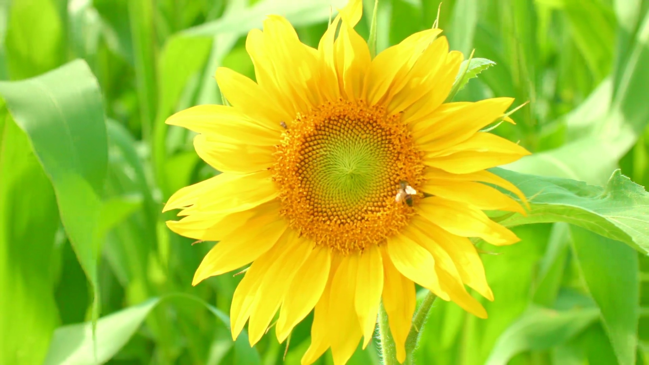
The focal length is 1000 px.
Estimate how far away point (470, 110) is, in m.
0.42
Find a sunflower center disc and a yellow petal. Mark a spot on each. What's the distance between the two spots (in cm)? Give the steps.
Sunflower center disc: pixel (346, 174), depth ≈ 46.5 cm
Yellow petal: pixel (398, 305), depth ≈ 42.5 cm
Gap in the image plane ≈ 5.9 cm
Depth gap = 46.5 − 42.5 = 4.0 cm
Distance = √(gap in the image plane² + depth gap²) = √(5.9² + 4.0²) = 7.1 cm
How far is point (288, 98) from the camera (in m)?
0.45
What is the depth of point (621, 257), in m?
0.52
